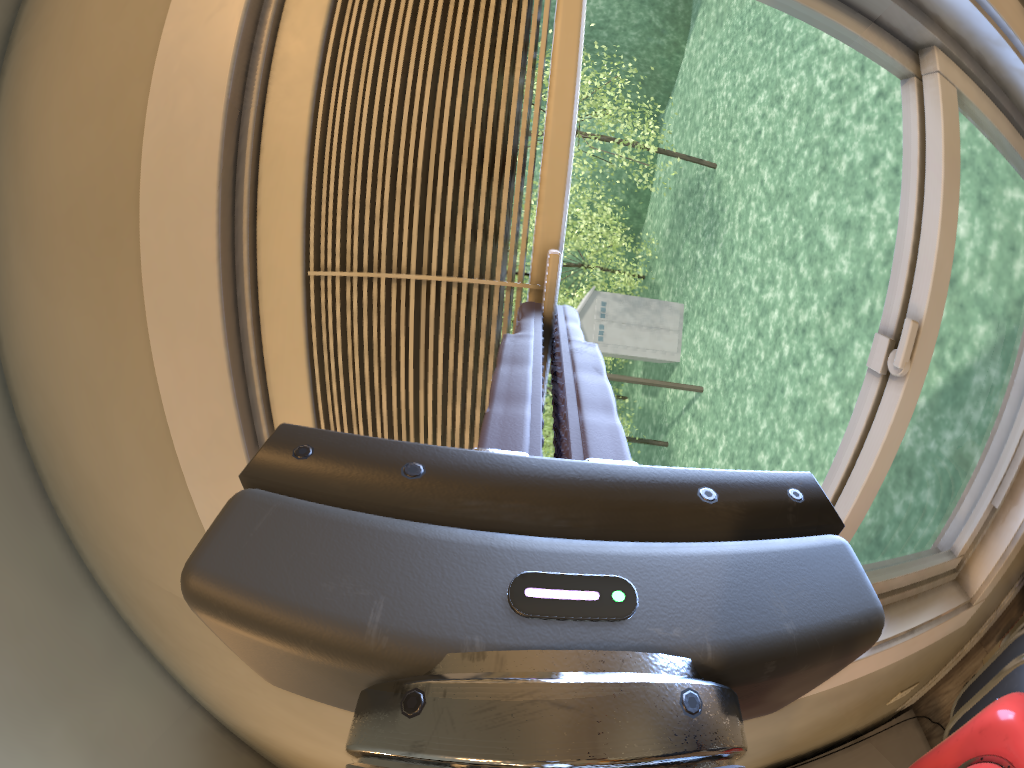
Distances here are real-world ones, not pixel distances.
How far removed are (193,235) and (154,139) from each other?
0.084 m

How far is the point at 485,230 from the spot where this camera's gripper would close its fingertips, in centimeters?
6.1

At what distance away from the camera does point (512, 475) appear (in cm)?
7.5

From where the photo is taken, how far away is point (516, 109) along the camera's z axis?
17.0 centimetres

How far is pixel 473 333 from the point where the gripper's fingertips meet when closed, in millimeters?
40

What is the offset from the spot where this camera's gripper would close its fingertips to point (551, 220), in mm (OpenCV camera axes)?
(2, -51, -16)

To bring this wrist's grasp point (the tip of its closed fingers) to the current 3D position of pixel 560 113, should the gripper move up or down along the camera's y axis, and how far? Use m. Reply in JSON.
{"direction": "up", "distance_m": 0.104}

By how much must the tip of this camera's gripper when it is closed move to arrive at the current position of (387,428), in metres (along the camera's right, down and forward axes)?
(-0.094, 0.058, 0.033)

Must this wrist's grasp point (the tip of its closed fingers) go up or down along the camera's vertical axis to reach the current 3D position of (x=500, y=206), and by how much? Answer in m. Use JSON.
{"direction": "up", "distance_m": 0.071}

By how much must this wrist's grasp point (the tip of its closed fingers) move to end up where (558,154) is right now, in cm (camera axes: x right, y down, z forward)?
(0.5, -8.3, -2.9)

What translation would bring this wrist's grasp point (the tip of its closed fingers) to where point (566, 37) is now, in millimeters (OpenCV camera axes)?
(10, -147, -54)

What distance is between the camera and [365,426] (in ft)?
0.802

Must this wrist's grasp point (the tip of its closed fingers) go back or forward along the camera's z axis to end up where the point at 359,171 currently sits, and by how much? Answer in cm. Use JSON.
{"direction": "back", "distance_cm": 2.2}

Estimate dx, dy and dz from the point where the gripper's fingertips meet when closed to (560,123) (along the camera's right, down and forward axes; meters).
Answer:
(0.006, -0.099, -0.035)

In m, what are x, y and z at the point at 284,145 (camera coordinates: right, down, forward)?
(-0.130, -0.136, 0.176)

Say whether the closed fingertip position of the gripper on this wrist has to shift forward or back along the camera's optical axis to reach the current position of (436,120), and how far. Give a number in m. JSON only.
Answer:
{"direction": "back", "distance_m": 0.031}

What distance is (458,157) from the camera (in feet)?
0.612

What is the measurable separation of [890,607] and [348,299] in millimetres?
874

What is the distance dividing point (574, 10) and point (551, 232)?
12.8 centimetres

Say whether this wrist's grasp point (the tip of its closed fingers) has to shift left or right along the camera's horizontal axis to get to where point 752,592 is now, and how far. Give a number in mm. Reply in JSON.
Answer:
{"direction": "right", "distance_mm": 22}
